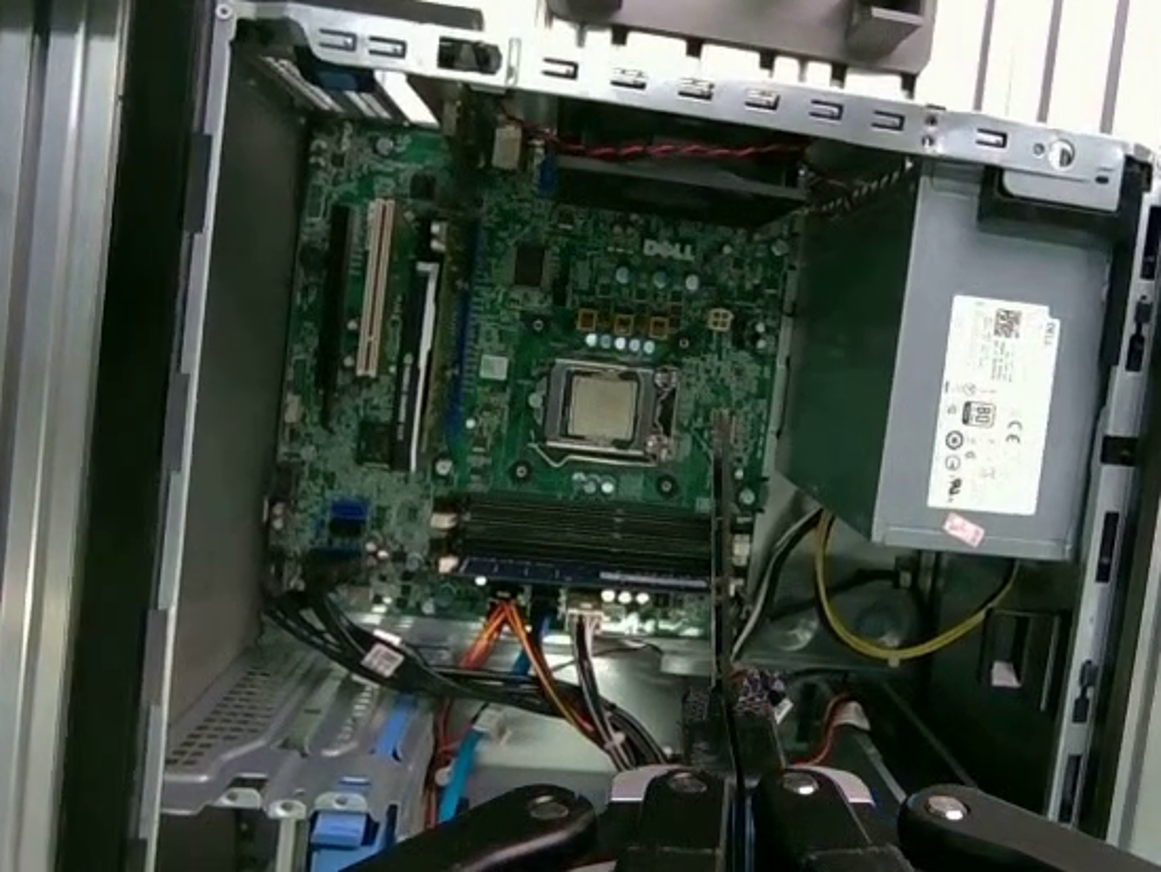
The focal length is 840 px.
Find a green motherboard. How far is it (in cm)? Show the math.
Position in the image: (499, 334)
Opposite edges: (287, 354), (768, 420)
Apparent span = √((768 - 287)² + (420 - 354)²) = 486 px
True span ≈ 24.4 cm
Depth = focal length · true span / apparent span = 840 · 24.4 / 486 = 42.2 cm
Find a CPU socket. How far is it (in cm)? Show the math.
Position in the image: (606, 412)
Opposite edges: (546, 407), (672, 417)
Apparent span = √((672 - 546)² + (417 - 407)²) = 126 px
True span ≈ 6.5 cm
Depth = focal length · true span / apparent span = 840 · 6.5 / 126 = 43.3 cm
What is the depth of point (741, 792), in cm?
11.8
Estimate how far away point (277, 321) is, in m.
0.401
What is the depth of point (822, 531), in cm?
42.4
